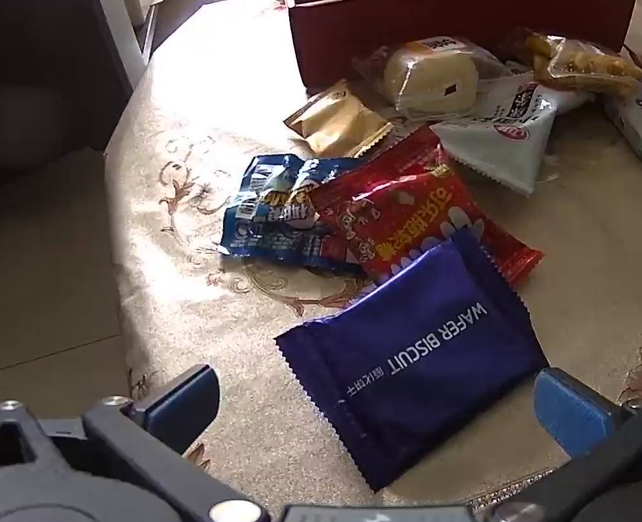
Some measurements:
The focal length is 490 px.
How long would a straight line from the purple wafer biscuit pack at (418, 359) to the empty red box at (456, 22) be? A rough figure will do. Tell me briefly. Straight line: 24 cm.
Find the depth of the empty red box at (456, 22). A rough figure will do. Tell me briefly. Somewhere near 30 cm.
Is the spot at (203, 216) at a shallower depth than the dark sideboard at (15, 22)? Yes or no? yes
Find the depth of the white bag at (508, 132). A rough figure will do. Answer in a sentence. It's about 24 cm away.
Please tell me the depth of the red packet at (404, 211) as seen from the camera. A rough figure will do. Answer in a sentence. It's about 23 cm away.
When you look at this picture and think about how far things are from the camera, which would you say is nearer, the wrapped bread roll at (430, 74) or the purple wafer biscuit pack at (418, 359)? Reply in plain English. The purple wafer biscuit pack, by the look of it.
how far is it the white bag at (508, 132) to the blue packet at (268, 211)
A rough figure will do. Tell me briefly. Approximately 13 cm.
What is the distance between the camera and the gold sachet at (339, 120)? A rough figure will do. Tell me briefly. Depth: 28 cm.
